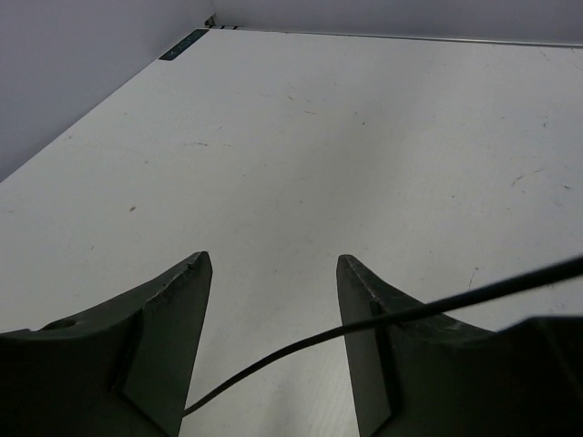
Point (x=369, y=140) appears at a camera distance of 0.38 meters.
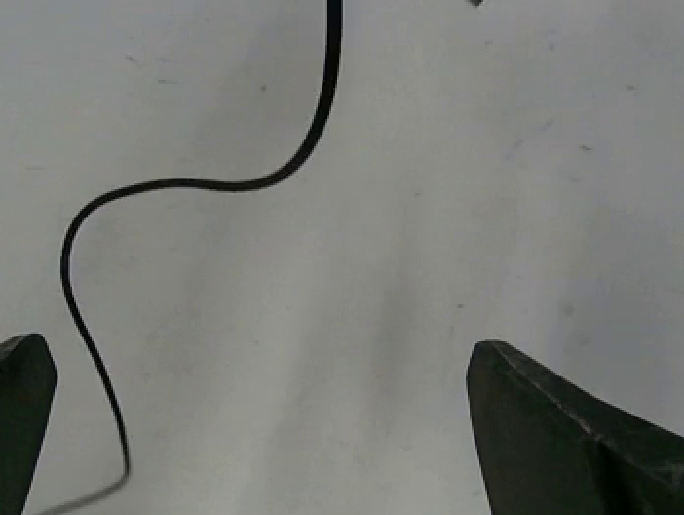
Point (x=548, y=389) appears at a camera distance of 0.11 meters.
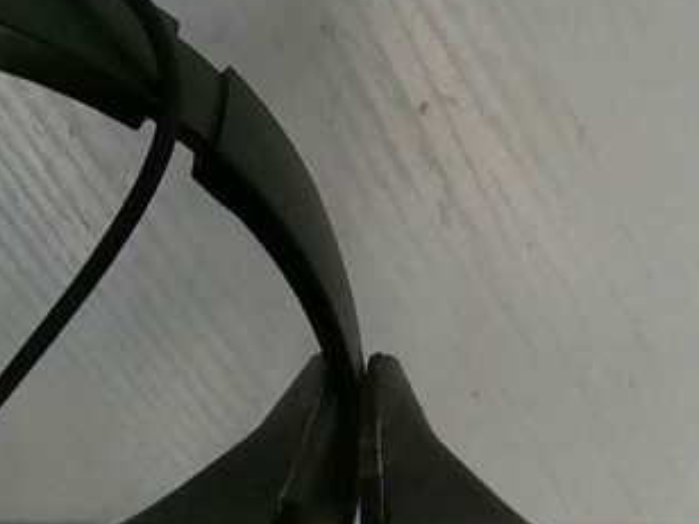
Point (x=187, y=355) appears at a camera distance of 0.19 meters.
